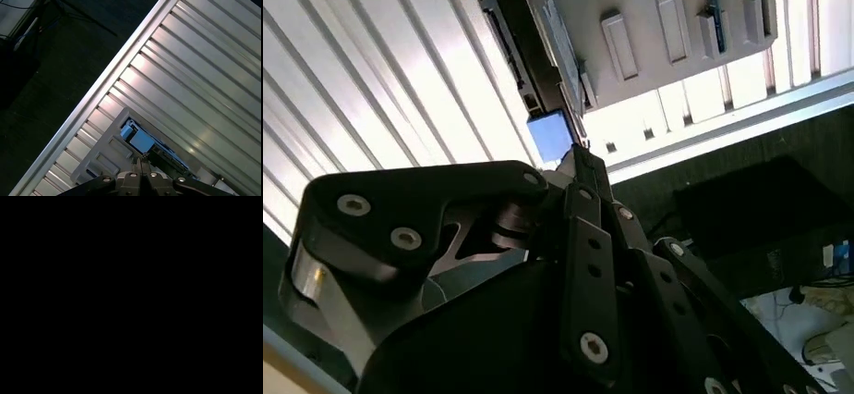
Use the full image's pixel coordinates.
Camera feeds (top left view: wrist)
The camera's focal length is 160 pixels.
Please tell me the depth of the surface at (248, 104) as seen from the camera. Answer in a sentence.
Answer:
The depth of the surface at (248, 104) is 367 millimetres.
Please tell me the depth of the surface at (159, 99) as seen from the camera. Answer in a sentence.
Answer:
The depth of the surface at (159, 99) is 366 millimetres.
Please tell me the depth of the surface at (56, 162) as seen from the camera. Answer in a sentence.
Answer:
The depth of the surface at (56, 162) is 361 millimetres.
